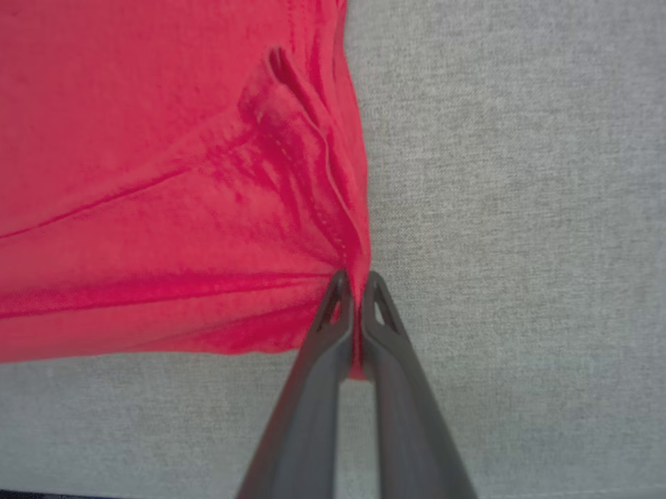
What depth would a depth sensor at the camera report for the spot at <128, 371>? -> Estimated at 139 millimeters.
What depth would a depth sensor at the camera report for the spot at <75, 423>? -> Estimated at 145 millimeters.
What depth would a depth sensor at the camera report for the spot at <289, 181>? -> Estimated at 121 millimeters.
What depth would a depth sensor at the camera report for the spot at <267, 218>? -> Estimated at 123 millimeters.
